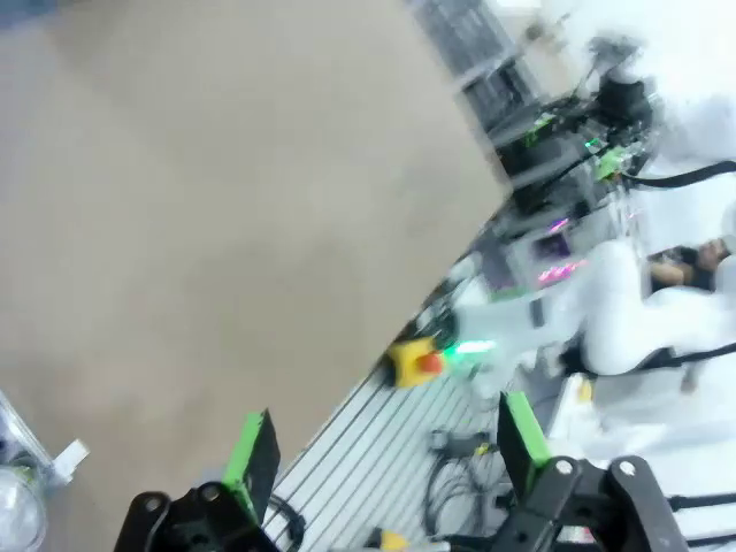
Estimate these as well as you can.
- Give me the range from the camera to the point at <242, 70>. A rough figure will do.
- About 471 millimeters
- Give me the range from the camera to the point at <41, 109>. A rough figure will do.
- About 293 millimeters
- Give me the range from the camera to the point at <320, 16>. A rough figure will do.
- About 587 millimeters
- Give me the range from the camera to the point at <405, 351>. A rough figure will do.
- About 713 millimeters
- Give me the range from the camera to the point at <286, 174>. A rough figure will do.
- About 500 millimeters
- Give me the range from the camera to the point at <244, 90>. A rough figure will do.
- About 470 millimeters
